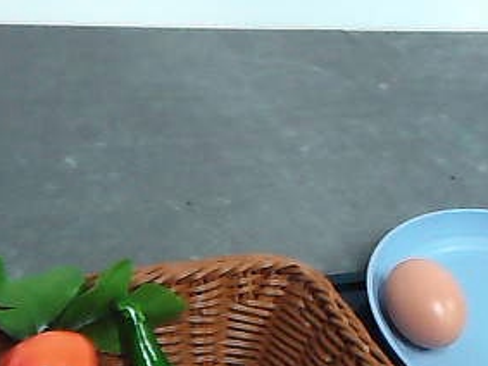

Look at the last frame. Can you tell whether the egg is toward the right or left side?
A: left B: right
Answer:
B
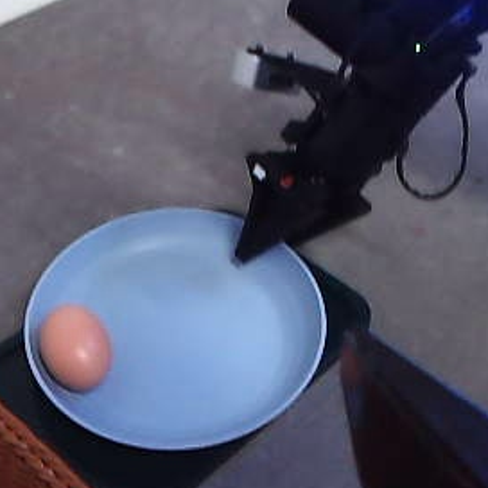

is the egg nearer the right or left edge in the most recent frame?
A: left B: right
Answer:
A
